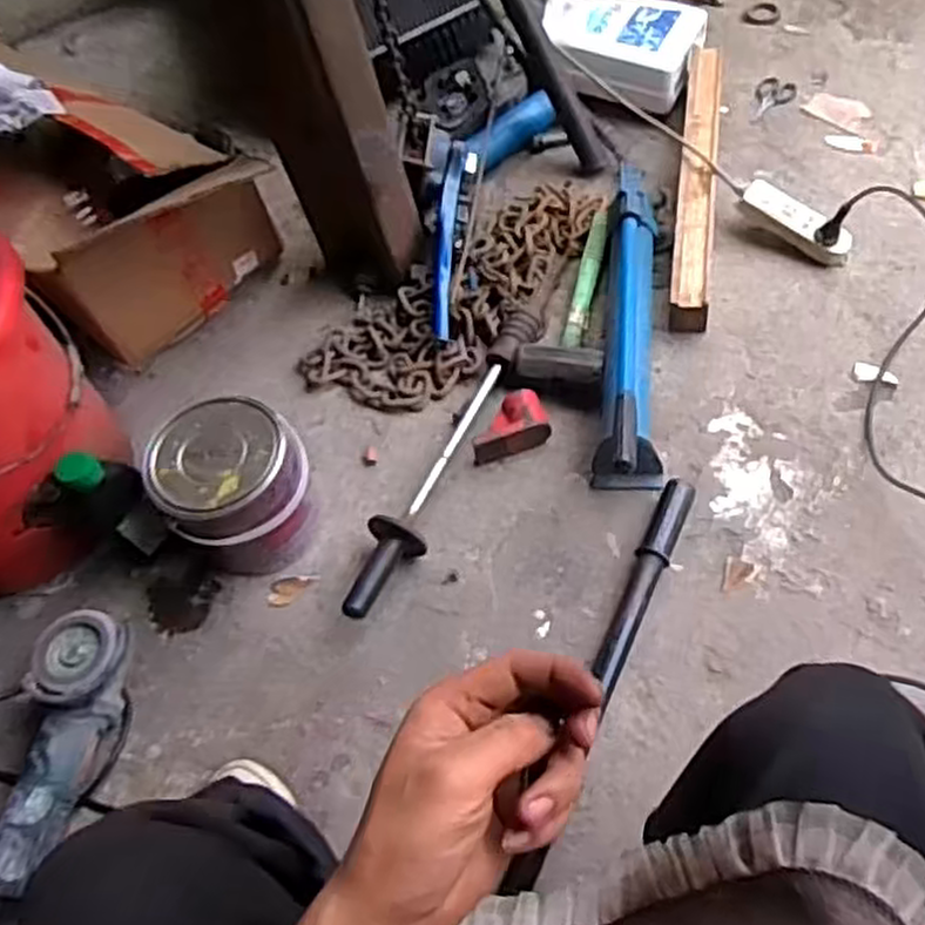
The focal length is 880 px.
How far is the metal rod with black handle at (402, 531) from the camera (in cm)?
112.6
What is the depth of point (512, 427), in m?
1.143
